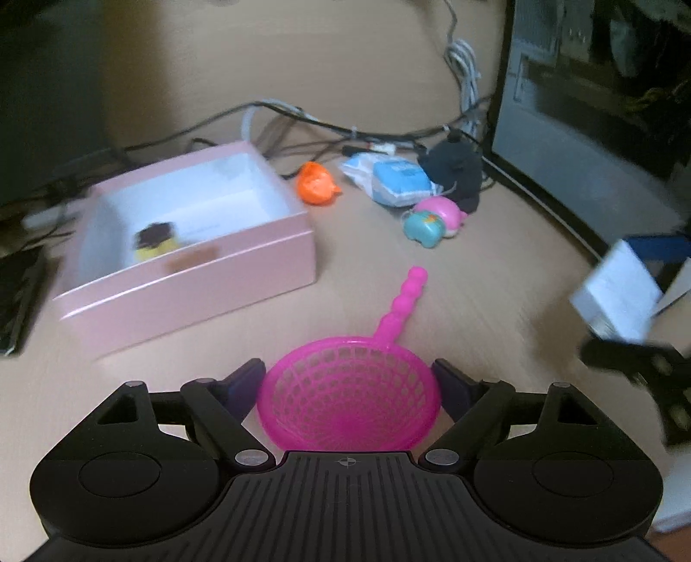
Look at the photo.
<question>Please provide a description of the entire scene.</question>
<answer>A black gripper is positioned around a bright pink, basket-like strainer with a handle on a pale work surface. Behind it are a pink box with a white interior holding a small yellow-and-brown item, several small colourful objects, and a blue-and-white packet. Cables run along the back, and dark equipment stands at the sides.</answer>
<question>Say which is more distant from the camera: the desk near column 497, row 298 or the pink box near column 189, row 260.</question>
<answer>the desk</answer>
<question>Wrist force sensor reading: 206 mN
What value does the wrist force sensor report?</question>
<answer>206 mN</answer>
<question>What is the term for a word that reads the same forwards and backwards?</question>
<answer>Such a word is called a palindrome.</answer>
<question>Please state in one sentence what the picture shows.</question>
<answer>The picture shows a robotic gripper at a pink mesh strainer on a cluttered desk with a box, small colourful objects and cables.</answer>
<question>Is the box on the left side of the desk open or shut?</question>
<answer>Open at the top</answer>
